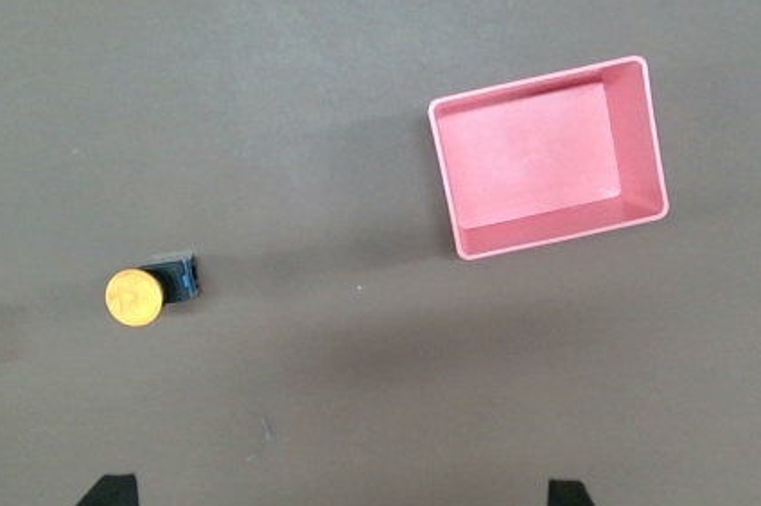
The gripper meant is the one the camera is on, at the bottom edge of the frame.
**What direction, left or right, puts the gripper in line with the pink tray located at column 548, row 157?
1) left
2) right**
2)

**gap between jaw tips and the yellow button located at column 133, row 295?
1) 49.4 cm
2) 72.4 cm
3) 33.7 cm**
3)

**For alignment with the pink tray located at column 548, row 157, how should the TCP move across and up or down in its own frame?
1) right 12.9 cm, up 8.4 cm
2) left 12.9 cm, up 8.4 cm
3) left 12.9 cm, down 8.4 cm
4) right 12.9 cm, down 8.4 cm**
1)

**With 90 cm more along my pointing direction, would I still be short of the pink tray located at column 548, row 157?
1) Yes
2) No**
2)

